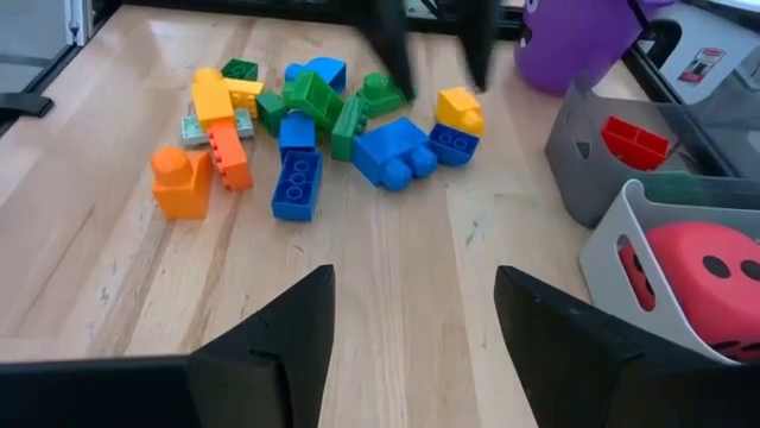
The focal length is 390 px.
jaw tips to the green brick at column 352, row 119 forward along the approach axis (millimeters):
278
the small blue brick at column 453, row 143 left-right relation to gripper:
right
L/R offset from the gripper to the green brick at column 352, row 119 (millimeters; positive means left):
40
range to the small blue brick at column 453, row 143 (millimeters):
376
